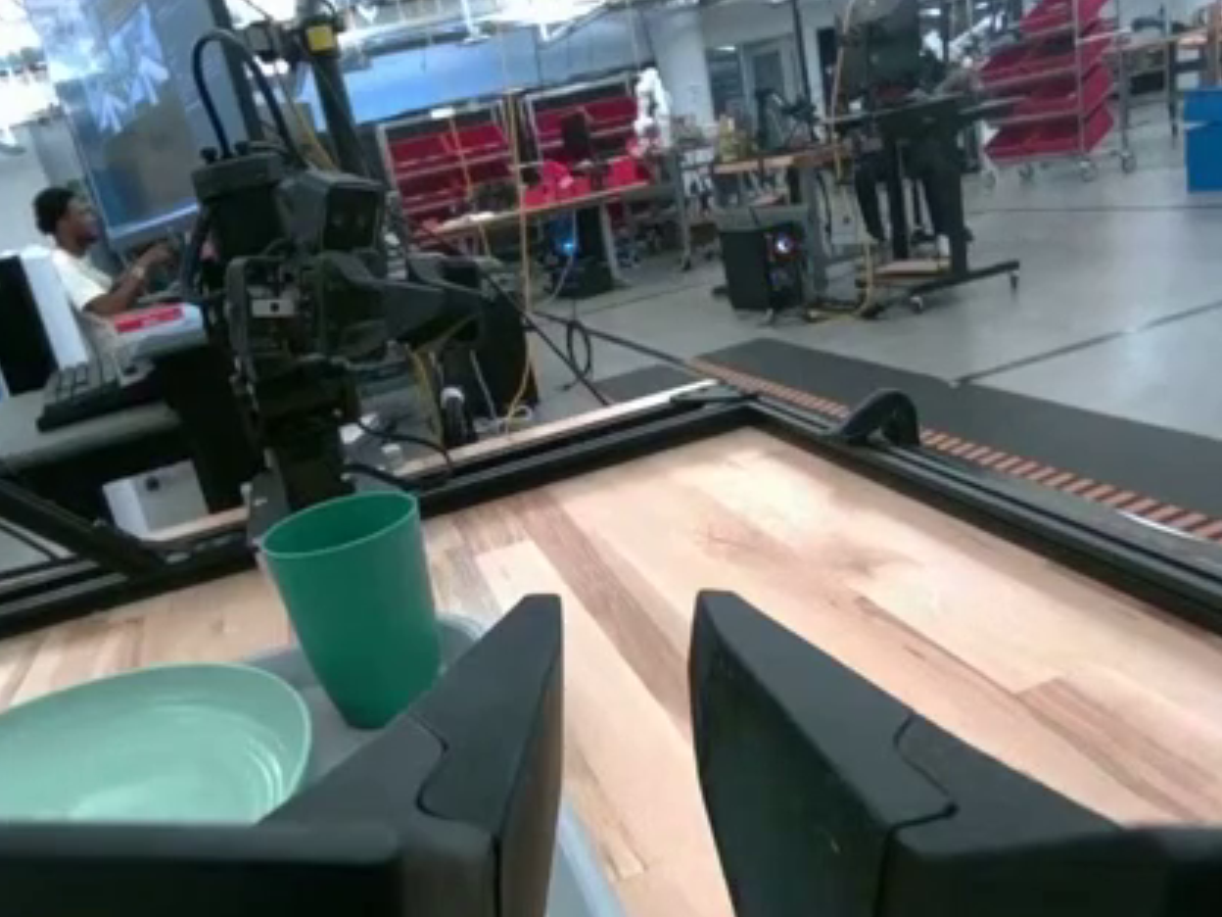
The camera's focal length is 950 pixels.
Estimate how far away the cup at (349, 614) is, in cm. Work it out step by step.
True size ≈ 6.8 cm
Opposite edges: (298, 632), (429, 588)
Size in the image = √((429 − 298)² + (632 − 588)²) = 138 px
Depth = focal length × true size ÷ size in the image = 950 × 6.8 ÷ 138 = 46.8 cm
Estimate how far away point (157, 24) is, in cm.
118.8
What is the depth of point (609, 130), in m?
5.71
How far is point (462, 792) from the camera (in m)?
0.06
